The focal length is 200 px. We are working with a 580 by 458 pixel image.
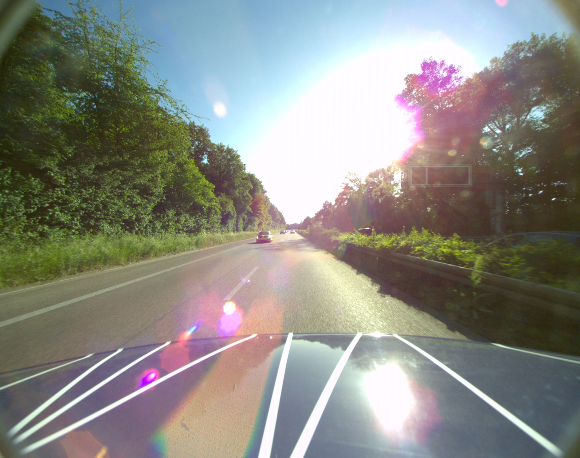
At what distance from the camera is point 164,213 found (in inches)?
731

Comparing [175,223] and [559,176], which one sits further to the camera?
[175,223]

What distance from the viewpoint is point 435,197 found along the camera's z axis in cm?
3222

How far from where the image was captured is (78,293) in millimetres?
5928

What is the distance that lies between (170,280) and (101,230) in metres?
9.29

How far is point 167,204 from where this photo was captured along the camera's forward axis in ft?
62.9

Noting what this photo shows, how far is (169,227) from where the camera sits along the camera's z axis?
18.9 m

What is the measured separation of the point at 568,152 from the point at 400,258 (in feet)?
57.4

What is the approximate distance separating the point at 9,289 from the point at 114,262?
11.4 ft

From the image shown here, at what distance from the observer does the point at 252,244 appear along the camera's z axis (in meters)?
23.6

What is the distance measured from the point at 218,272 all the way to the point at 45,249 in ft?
26.5

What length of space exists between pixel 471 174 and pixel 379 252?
1825 centimetres

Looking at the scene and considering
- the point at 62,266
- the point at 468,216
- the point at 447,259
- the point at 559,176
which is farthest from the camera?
the point at 468,216

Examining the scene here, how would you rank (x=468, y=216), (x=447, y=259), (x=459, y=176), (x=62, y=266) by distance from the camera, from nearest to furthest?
(x=447, y=259), (x=62, y=266), (x=459, y=176), (x=468, y=216)

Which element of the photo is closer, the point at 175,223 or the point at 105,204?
the point at 105,204

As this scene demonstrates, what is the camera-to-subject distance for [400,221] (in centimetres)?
3689

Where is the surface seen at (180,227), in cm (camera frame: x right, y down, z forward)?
(-1169, -45, 2141)

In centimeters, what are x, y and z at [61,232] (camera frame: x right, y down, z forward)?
(-1185, 9, 1051)

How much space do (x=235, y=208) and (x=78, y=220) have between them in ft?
111

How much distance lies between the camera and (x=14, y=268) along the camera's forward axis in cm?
639

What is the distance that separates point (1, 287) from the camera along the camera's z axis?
19.2 feet

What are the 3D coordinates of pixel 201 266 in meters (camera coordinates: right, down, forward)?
(-4.36, 1.70, 9.90)

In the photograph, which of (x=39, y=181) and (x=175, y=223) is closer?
(x=39, y=181)
